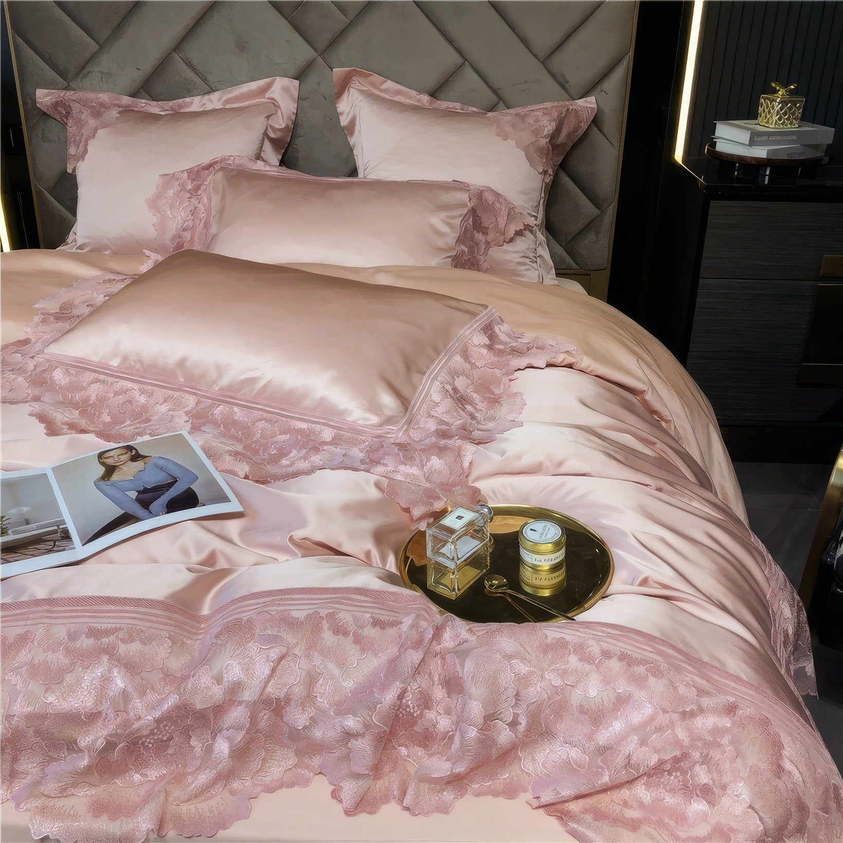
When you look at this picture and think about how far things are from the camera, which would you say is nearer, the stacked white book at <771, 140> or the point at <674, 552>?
the point at <674, 552>
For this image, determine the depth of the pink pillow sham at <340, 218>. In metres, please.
2.63 m
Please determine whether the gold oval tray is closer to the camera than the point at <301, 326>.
yes
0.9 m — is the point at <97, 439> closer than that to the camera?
no
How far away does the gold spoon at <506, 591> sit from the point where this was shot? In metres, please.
1.77 m
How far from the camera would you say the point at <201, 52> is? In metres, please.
3.04 m
